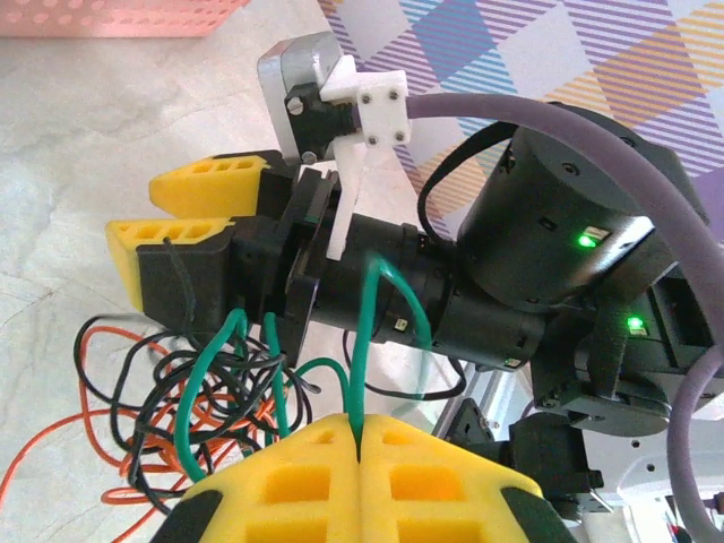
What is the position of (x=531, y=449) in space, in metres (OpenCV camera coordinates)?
(0.151, 0.152, 0.380)

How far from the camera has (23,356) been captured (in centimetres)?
21.8

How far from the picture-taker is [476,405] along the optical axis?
53.9 centimetres

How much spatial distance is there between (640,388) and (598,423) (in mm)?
25

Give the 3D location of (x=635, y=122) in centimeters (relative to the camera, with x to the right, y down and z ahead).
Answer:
(34.5, -18.6, 54.3)

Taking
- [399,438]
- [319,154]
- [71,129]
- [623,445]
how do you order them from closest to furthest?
[399,438]
[319,154]
[71,129]
[623,445]

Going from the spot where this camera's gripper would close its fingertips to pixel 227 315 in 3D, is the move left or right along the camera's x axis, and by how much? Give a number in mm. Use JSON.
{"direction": "left", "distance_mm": 54}

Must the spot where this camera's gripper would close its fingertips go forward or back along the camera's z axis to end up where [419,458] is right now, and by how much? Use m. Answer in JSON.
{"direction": "back", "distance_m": 0.020}

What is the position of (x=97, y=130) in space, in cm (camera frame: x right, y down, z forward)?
(-16.8, -9.3, 28.8)

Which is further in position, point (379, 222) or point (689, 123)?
point (689, 123)

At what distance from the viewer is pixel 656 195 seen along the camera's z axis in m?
0.088

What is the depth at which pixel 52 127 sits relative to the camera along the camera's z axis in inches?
10.45

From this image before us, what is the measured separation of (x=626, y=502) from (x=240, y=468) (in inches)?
15.03

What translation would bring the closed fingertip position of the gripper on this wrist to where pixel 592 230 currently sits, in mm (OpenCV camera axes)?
(74, -49, 47)

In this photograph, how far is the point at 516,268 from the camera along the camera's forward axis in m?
0.163

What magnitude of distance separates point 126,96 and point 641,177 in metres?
0.331

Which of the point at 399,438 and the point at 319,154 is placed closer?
the point at 399,438

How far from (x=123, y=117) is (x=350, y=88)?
0.233 m

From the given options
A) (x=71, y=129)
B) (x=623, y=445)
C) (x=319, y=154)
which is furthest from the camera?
(x=623, y=445)

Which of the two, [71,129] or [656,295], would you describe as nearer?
[656,295]

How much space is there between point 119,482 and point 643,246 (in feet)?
0.872

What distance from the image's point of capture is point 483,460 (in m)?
0.072

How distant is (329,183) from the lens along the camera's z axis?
0.208 m

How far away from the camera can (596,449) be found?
1.149 feet

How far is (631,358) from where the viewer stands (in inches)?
7.51

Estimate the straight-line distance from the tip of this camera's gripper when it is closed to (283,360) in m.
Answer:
0.085

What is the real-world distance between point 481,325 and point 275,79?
129 mm
